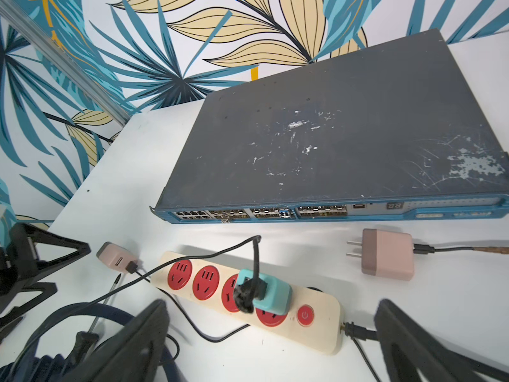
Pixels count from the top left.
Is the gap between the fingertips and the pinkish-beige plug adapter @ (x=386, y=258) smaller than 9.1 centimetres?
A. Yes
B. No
B. No
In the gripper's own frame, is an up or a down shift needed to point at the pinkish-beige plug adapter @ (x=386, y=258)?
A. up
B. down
B. down
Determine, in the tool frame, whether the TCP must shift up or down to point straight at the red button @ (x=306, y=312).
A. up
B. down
B. down
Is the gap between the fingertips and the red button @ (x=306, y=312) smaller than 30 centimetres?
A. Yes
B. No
A. Yes
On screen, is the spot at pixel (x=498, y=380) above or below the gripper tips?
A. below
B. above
A. below
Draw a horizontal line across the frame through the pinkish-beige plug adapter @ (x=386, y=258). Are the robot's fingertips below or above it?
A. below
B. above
A. below
